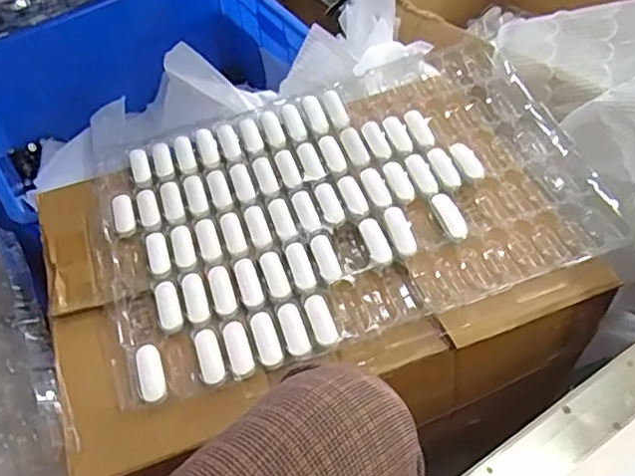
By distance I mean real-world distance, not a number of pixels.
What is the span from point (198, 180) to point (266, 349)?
262 mm

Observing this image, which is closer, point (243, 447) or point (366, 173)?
point (243, 447)

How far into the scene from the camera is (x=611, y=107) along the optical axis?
0.74 meters

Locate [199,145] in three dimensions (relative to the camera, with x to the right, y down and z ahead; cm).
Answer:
(-15.9, -12.5, 80.2)

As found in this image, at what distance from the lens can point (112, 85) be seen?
1.27 meters

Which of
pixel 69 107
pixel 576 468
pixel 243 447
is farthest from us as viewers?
pixel 69 107

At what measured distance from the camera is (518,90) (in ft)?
2.70

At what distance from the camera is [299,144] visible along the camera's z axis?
793 mm

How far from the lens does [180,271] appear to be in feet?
2.24

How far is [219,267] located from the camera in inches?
27.09

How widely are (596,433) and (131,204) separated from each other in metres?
0.57

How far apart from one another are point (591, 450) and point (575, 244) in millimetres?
266

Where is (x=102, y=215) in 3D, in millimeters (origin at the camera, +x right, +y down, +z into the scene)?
(-270, -28, 742)

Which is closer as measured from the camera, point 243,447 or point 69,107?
point 243,447

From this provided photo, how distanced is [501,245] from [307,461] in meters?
0.41

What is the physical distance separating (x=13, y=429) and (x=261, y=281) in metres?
0.30

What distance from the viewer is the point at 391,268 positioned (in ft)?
2.21

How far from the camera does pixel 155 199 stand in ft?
2.48

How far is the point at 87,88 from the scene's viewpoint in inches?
50.19

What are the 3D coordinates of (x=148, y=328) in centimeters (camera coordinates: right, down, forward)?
(-19.1, 10.1, 66.8)

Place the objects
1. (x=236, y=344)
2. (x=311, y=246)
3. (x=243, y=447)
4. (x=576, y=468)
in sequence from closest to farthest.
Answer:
(x=243, y=447) → (x=576, y=468) → (x=236, y=344) → (x=311, y=246)

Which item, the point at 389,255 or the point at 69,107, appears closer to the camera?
the point at 389,255

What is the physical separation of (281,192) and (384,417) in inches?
16.11
